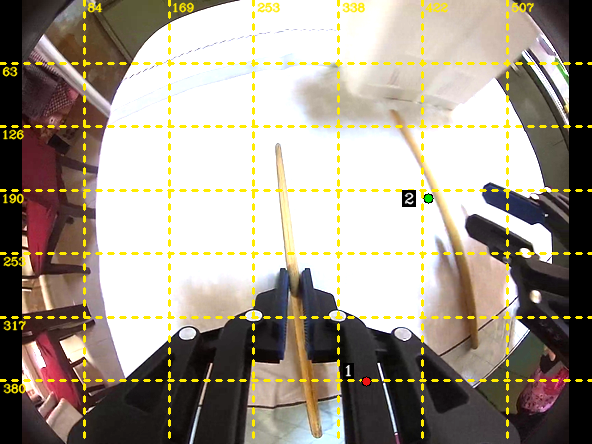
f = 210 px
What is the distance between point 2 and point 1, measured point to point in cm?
Roughly 13.5cm.

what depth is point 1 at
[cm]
Depth: 4.6cm.

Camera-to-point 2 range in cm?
I'd estimate 13.4cm.

